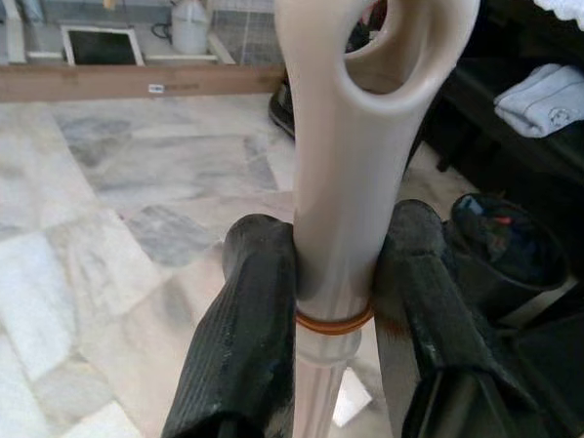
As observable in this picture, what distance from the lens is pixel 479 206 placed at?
96.9 centimetres

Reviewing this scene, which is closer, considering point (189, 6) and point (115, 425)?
point (115, 425)

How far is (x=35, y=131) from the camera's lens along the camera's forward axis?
1.211 m

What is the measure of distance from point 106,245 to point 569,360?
1.058m

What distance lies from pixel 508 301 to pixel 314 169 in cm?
94.2

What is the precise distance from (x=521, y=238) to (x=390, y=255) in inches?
37.69

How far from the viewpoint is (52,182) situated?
3.564 ft

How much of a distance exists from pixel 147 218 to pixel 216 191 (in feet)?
0.708

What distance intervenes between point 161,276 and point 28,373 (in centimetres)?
31.0

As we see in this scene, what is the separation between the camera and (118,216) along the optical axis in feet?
3.471

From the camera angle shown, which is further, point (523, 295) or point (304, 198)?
point (523, 295)

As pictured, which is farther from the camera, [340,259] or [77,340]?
[77,340]

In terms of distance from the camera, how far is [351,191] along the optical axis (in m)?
0.072

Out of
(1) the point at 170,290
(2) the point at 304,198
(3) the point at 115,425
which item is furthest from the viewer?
(1) the point at 170,290

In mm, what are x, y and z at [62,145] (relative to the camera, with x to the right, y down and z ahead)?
(-677, -217, 1194)

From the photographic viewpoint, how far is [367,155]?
67 mm

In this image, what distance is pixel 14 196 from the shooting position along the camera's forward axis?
40.55 inches

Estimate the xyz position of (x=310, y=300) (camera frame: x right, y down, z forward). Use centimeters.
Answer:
(0.4, 2.0, 9.6)

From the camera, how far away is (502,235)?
89.2 centimetres

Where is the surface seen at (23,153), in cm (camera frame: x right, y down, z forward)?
(-75.4, -18.4, 113.8)

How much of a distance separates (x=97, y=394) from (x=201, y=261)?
36.3cm

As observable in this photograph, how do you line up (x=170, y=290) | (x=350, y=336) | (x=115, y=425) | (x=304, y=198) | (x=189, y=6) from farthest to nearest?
1. (x=189, y=6)
2. (x=170, y=290)
3. (x=115, y=425)
4. (x=350, y=336)
5. (x=304, y=198)

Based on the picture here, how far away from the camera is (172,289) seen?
945mm
